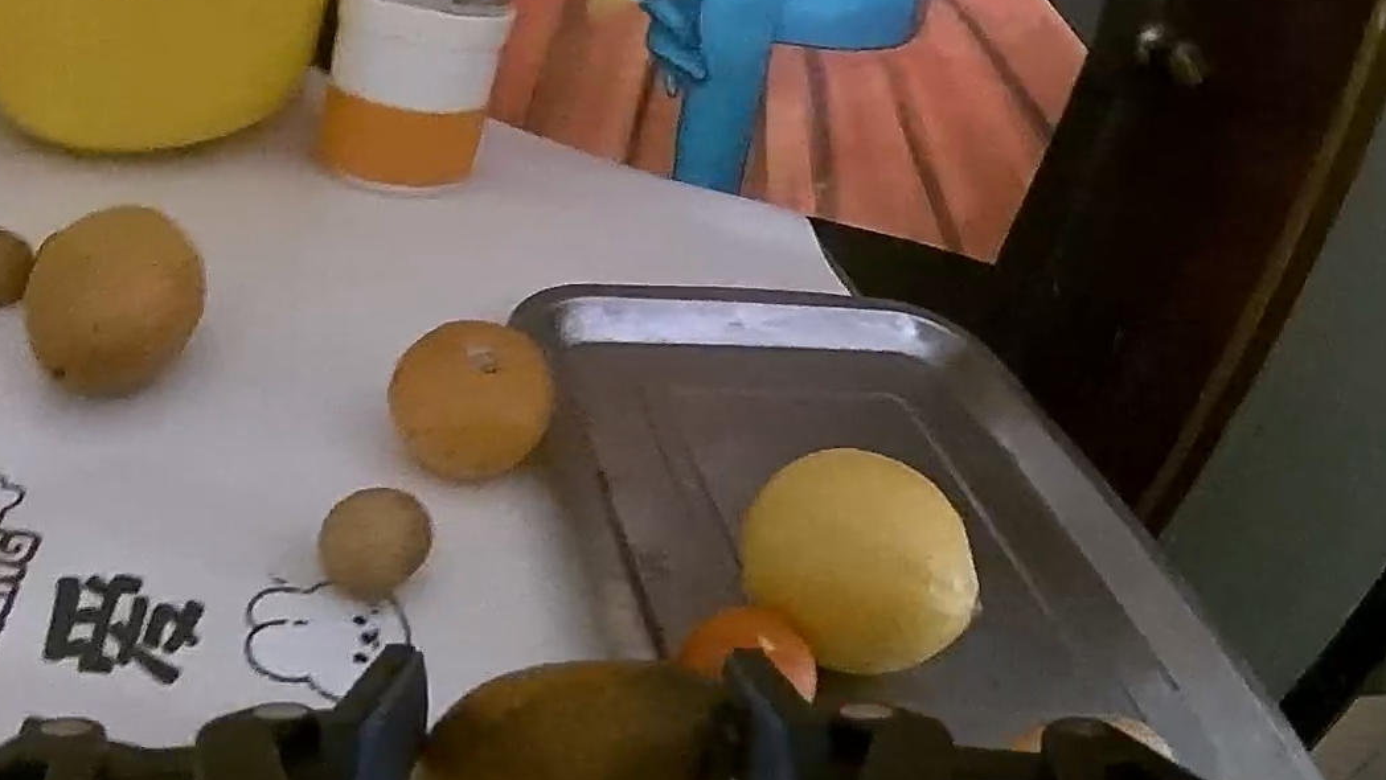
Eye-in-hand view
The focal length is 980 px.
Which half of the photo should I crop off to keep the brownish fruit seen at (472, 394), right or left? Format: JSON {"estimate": "right"}
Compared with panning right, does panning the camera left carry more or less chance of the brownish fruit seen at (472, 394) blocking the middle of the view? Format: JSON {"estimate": "more"}
